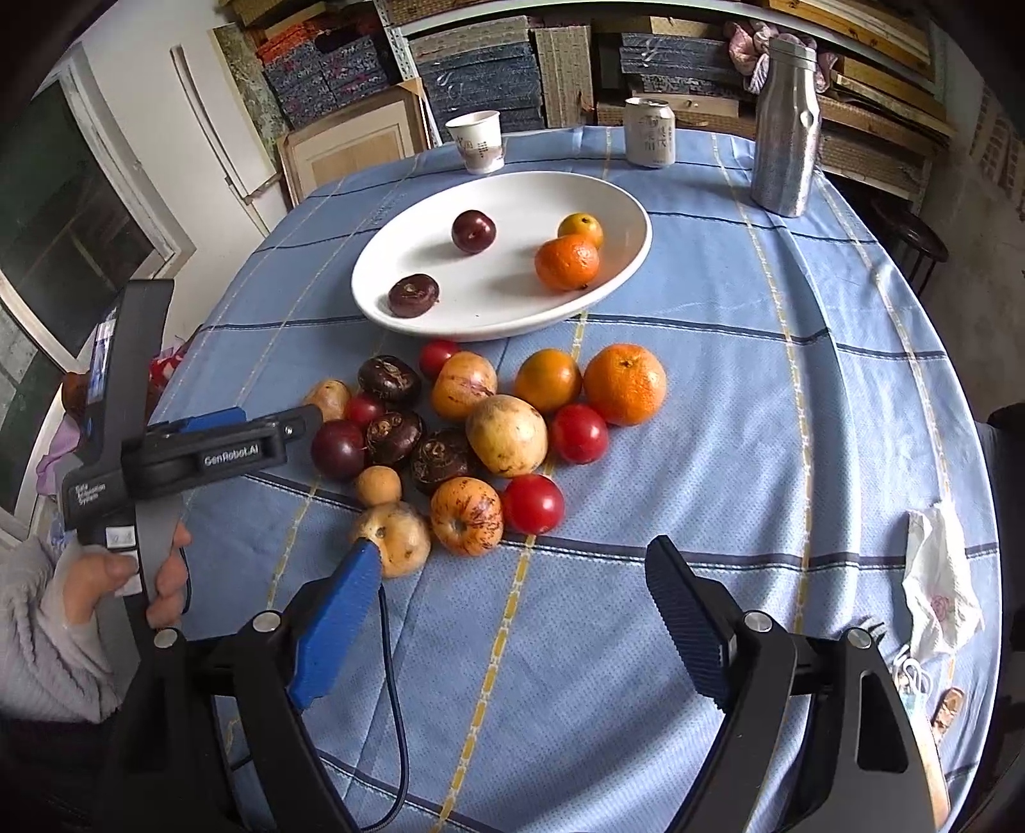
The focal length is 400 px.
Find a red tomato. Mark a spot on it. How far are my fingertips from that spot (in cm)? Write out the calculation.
Where the fingertips would meet: pixel (518, 545), depth ~ 12.9 cm
Red tomato: pixel (533, 504), depth ~ 19.0 cm
Forward = object depth - fingertip depth = 19.0 - 12.9 = 6.1 cm
Right of the fingertips ~ 0.8 cm
Down from the fingertips ~ -0.4 cm
Straight-line distance = sqrt(forward**2 + right**2 + down**2) = sqrt(6.1**2 + 0.8**2 + (-0.4)**2) = 6.2 cm
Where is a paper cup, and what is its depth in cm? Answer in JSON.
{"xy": [477, 141], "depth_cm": 41.0}
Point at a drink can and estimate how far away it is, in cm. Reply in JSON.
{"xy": [649, 132], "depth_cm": 34.6}
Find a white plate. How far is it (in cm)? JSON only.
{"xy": [513, 205], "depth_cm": 36.1}
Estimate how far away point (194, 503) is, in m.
0.268
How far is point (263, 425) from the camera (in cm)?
15.7
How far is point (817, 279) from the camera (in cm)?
25.7
